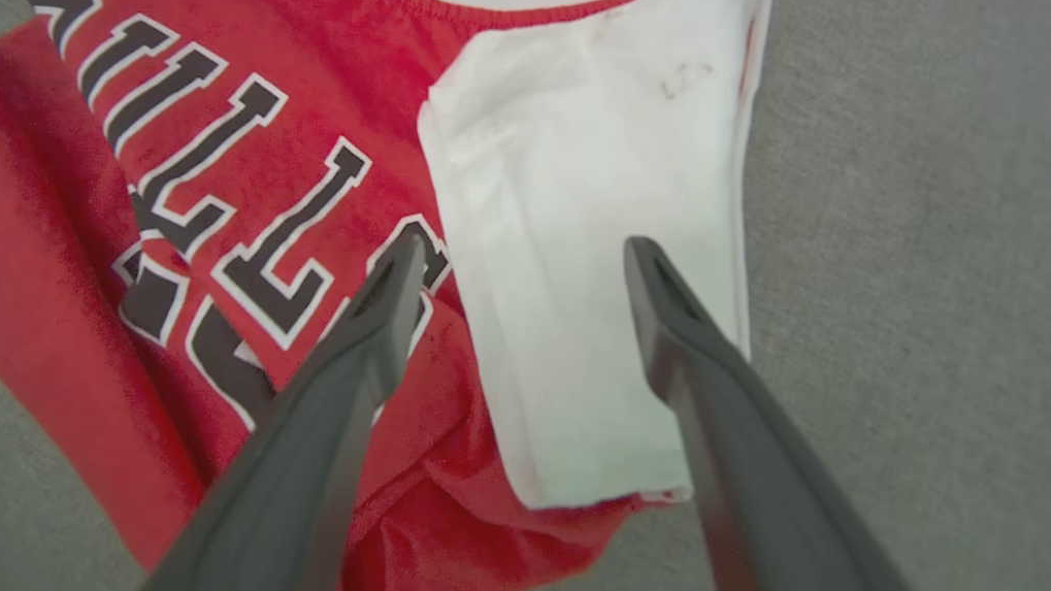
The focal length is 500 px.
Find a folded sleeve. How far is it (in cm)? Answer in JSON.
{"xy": [600, 217], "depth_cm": 13.9}
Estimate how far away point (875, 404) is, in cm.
16.4
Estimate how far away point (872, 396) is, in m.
0.17
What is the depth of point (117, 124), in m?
0.13
